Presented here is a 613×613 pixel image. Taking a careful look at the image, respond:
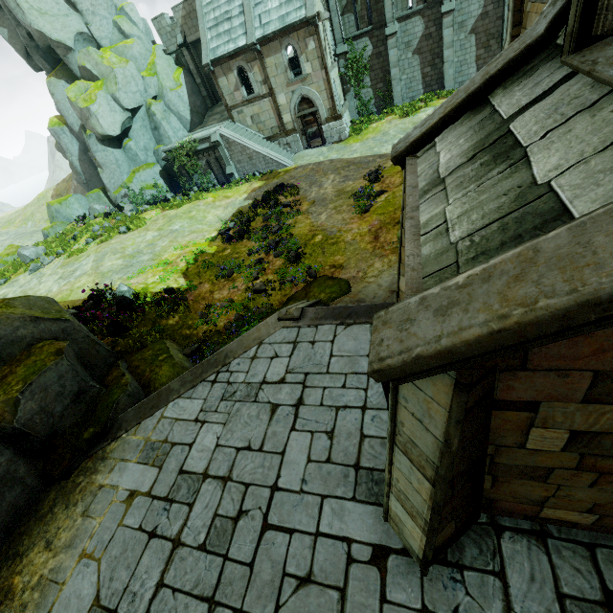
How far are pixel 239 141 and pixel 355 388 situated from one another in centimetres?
2278

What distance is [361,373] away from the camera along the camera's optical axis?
6898 millimetres

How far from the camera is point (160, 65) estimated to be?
25.6 metres

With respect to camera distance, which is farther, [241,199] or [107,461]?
[241,199]

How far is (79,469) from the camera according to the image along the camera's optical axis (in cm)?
744

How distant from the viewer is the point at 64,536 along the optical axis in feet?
20.7

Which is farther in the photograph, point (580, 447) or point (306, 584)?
point (306, 584)

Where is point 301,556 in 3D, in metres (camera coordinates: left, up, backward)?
(0.08, -3.92, -4.82)

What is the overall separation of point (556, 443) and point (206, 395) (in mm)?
7114

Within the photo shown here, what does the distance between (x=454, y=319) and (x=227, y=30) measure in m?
28.1

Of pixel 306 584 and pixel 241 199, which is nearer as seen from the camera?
pixel 306 584

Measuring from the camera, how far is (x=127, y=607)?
5.05 metres

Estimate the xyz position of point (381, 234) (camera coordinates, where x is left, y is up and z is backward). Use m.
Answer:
(-3.07, 2.95, -12.51)

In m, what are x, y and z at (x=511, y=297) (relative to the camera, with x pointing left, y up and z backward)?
(-1.14, 0.05, -1.71)

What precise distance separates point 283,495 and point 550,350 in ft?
16.9

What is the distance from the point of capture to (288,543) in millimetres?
4992

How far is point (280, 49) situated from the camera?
2088 centimetres

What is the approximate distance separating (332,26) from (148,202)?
1973 centimetres

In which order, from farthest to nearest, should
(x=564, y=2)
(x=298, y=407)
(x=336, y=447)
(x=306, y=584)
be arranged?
(x=298, y=407) > (x=336, y=447) > (x=306, y=584) > (x=564, y=2)

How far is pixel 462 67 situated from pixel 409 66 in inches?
149

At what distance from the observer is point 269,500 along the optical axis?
5.56 metres

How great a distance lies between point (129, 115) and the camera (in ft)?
81.7

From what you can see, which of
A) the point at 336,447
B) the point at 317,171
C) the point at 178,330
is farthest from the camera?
the point at 317,171
